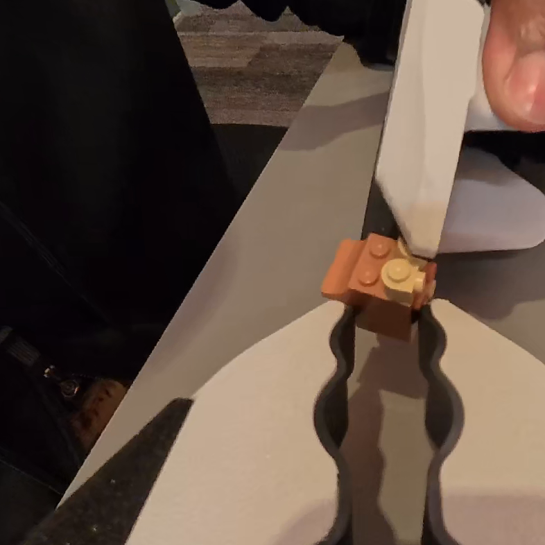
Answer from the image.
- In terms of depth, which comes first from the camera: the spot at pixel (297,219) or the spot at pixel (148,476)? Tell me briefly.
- Looks like the spot at pixel (148,476).
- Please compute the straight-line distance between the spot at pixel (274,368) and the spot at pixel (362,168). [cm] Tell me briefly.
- 19.6 centimeters or so.
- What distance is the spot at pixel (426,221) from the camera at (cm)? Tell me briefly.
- The camera is 11.6 centimeters from the spot at pixel (426,221).
